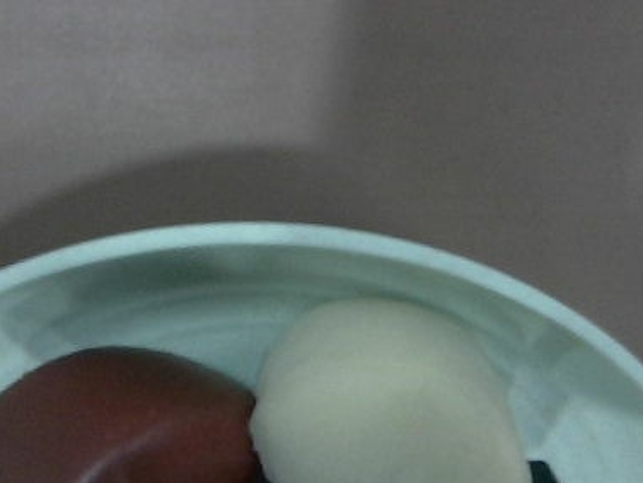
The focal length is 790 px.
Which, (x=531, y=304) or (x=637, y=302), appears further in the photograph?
(x=637, y=302)

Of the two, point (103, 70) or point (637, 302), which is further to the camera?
point (637, 302)

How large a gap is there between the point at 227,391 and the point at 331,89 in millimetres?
58

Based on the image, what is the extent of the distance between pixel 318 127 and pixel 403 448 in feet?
0.192

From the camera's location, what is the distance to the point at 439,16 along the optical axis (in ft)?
0.454

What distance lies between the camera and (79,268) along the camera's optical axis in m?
0.141

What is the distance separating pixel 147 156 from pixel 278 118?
2.5 cm

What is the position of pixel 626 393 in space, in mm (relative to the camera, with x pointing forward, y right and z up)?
(159, 61, -31)

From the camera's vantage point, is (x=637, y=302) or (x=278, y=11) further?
(x=637, y=302)

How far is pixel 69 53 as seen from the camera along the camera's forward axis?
138mm

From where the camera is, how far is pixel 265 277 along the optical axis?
148 millimetres

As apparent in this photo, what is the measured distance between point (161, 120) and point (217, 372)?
0.049 m

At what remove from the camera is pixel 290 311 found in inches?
6.00

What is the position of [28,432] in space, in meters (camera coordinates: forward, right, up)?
(0.132, -0.049, -0.032)

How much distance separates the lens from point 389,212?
6.01 inches

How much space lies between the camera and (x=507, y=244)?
0.157 metres

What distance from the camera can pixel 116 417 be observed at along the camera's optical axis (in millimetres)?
131

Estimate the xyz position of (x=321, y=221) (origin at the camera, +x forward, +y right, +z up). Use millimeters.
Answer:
(153, 0, 4)

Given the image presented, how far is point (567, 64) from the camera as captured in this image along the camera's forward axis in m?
0.143
